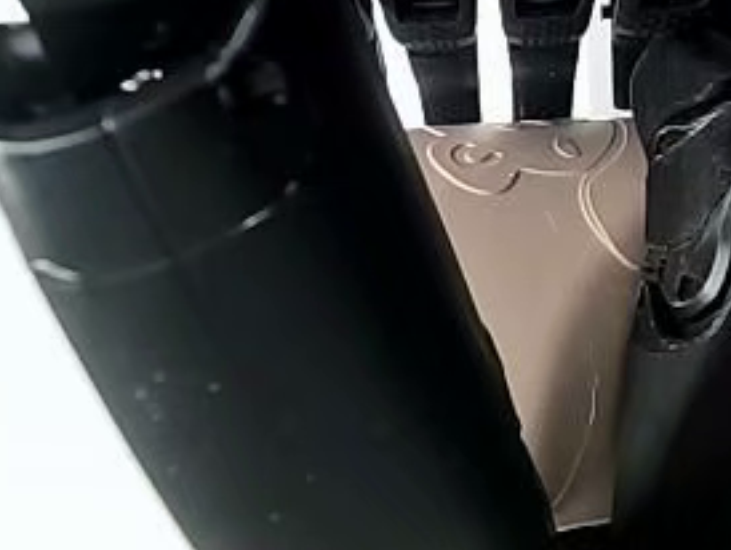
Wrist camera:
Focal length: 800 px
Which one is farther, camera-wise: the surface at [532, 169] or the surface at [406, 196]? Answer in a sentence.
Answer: I think the surface at [532, 169].
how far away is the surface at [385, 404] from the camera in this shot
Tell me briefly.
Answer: Roughly 7.5cm.
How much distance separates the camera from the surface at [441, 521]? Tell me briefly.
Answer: Maybe 8.2cm.
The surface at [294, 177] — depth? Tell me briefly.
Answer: 6.7cm from the camera.
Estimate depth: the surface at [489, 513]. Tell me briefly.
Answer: 8.4cm.
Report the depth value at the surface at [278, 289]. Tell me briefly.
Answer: About 6.9cm.
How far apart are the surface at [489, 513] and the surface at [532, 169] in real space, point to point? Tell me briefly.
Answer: roughly 5.5cm
